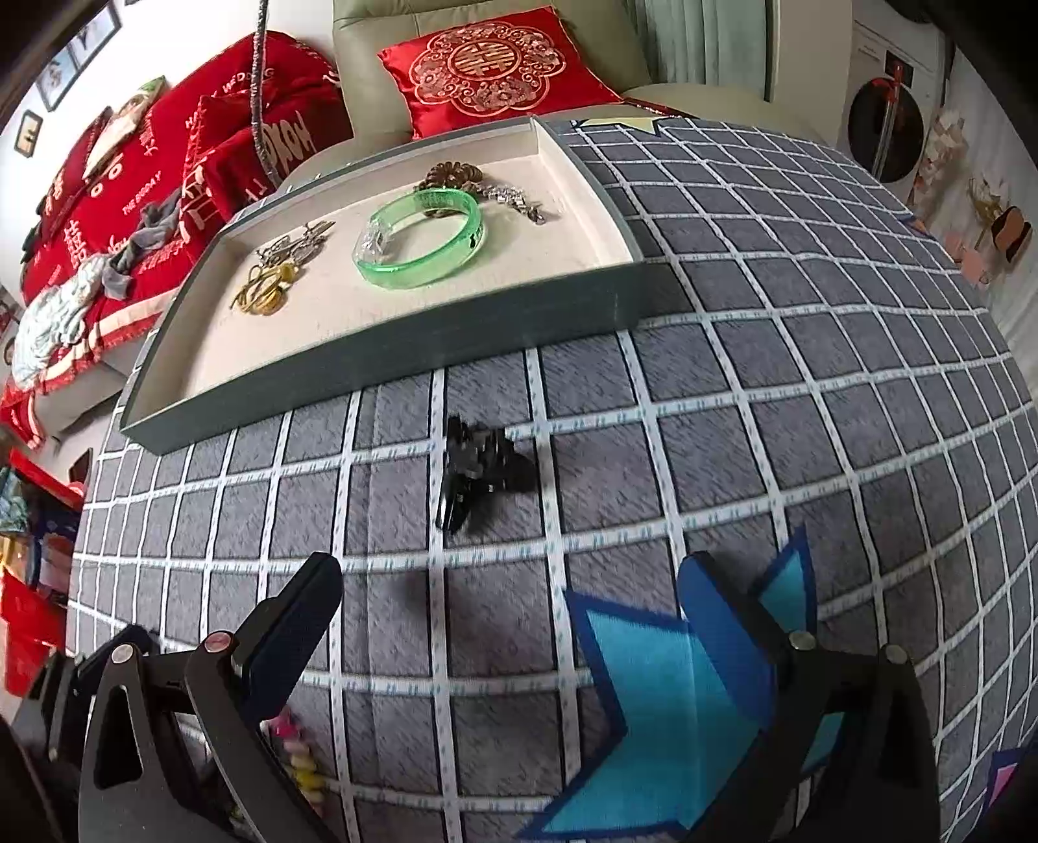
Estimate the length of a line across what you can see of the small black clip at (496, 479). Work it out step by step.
Actual span ≈ 3.2 cm
Endpoints: (443, 473), (535, 484)
Span in the image = sqrt((535 - 443)^2 + (484 - 473)^2) = 93 px
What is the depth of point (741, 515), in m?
0.116
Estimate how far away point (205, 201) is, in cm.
54.2
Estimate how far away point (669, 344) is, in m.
0.152
